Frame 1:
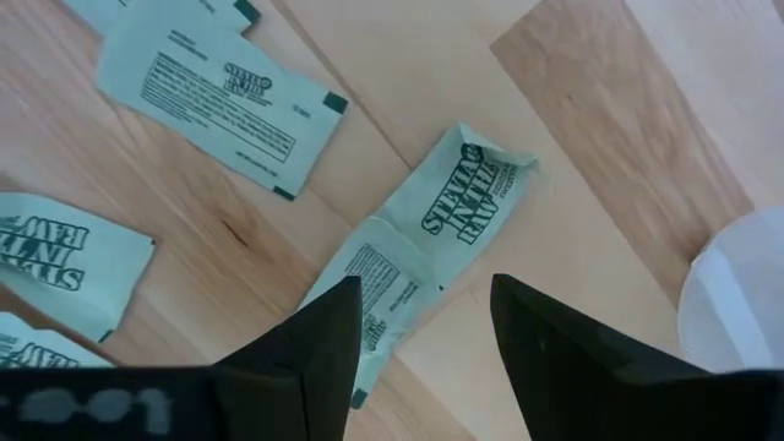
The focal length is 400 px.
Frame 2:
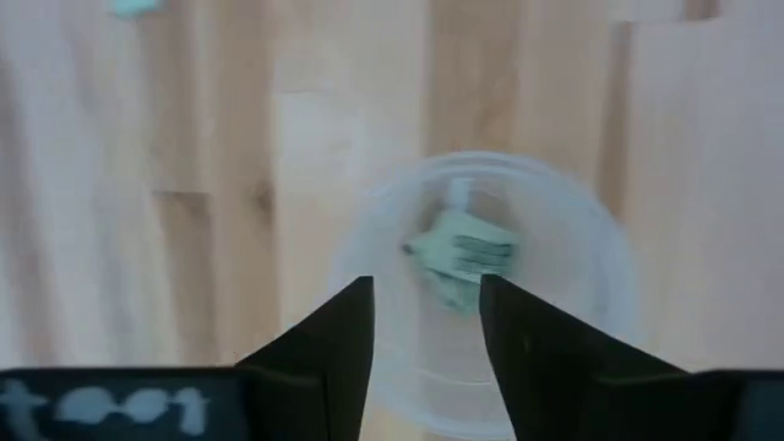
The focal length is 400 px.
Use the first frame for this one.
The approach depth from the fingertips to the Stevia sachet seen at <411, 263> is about 0.7 inches.
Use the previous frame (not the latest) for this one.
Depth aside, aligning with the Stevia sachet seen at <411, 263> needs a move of 0.2 inches to the left and 0.0 inches up.
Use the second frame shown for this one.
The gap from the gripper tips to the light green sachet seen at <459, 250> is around 4.4 inches.
